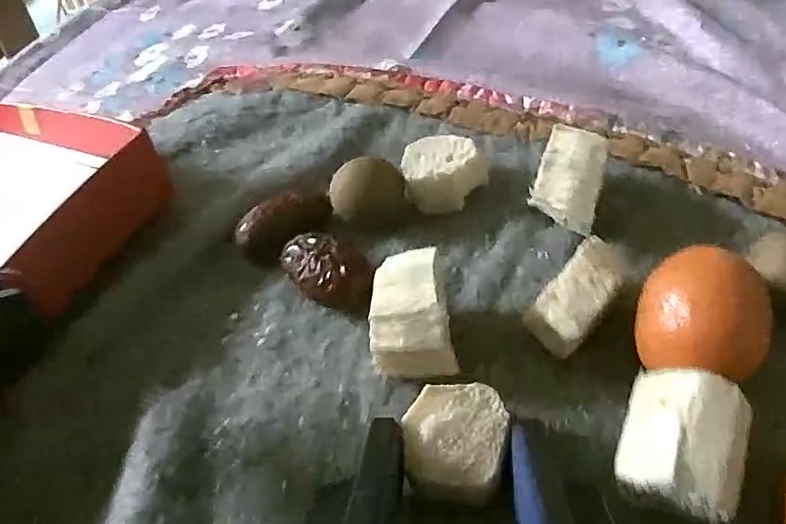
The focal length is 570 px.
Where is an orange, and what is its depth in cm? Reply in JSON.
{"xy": [704, 310], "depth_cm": 11.4}
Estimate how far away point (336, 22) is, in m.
0.29
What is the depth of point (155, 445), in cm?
13.4
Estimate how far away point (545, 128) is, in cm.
18.8
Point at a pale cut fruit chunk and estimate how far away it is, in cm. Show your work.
Position in the image: (570, 306)
Opposite edges: (541, 341), (617, 250)
Size in the image = √((617 - 541)² + (341 - 250)²) = 119 px
Real size ≈ 2.9 cm
Distance from the camera = focal length · real size / size in the image = 570 · 2.9 / 119 = 13.9 cm
